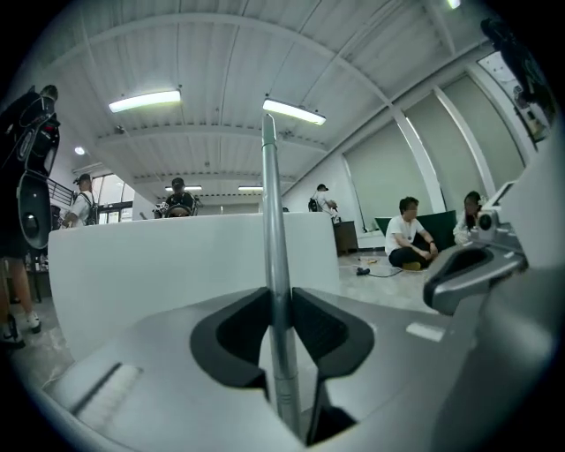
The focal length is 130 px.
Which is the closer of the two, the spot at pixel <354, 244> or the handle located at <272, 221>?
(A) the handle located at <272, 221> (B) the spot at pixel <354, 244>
A
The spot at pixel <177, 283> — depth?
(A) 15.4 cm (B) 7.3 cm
A
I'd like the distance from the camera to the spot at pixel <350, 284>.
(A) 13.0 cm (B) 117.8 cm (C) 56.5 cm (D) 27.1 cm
B
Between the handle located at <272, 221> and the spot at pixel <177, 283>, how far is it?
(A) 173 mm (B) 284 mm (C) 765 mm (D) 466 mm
A
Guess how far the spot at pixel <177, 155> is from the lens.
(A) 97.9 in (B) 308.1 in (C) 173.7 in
A
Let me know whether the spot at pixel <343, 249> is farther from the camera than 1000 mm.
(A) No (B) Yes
B
